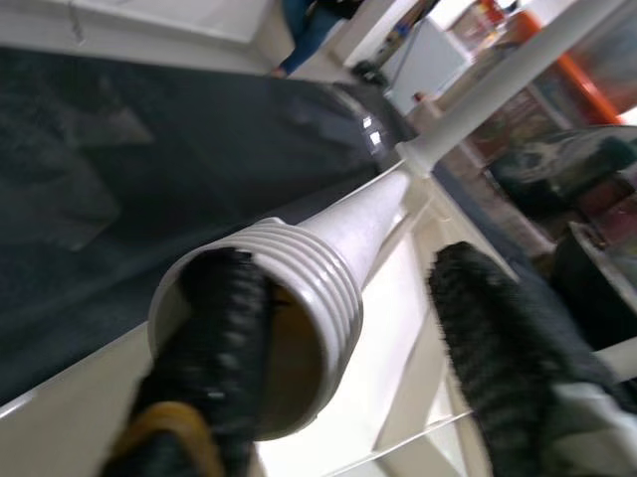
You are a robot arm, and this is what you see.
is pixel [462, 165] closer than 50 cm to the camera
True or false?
False
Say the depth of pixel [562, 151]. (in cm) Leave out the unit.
90.4
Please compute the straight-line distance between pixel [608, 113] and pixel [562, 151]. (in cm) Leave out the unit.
11.2
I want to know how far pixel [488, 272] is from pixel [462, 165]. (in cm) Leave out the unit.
96.6
